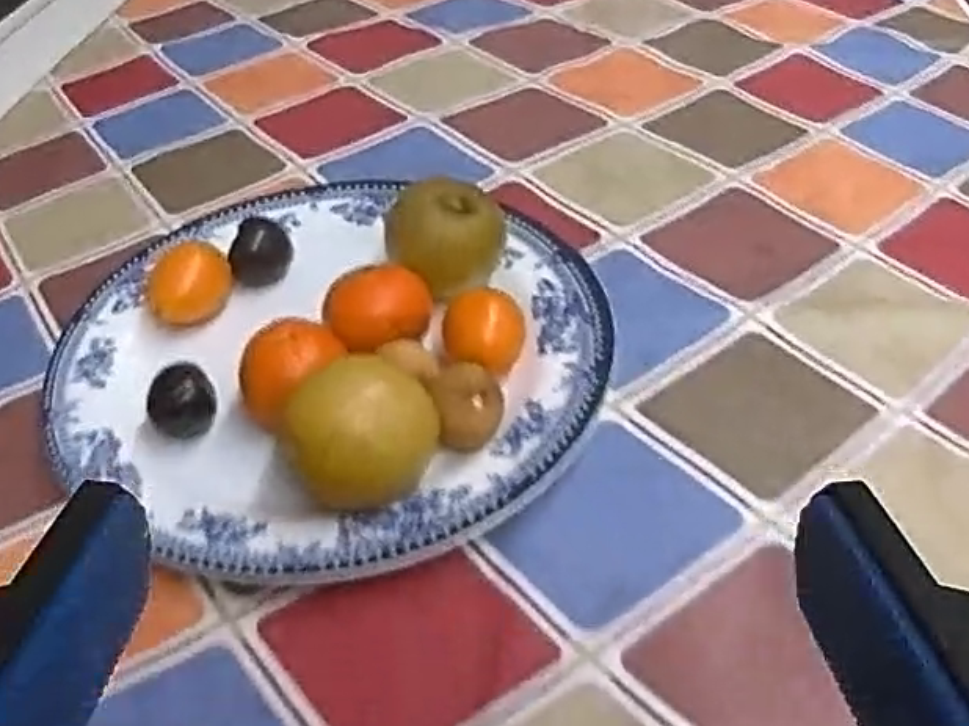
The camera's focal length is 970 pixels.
Is the width of the large yellow-green pear under 3 cm? Write 1 for yes and 0 for no.
0

Image-space vertical direction of the large yellow-green pear relative to the oranges: up or down?
Down.

If the robot picked up the blue-rimmed plate at (565,399), which horizontal direction would it need to carry it to reach the large yellow-green pear?
Left.

If you use the oranges as a reference, is the blue-rimmed plate at (565,399) on the left or the right in the photo?
Right.

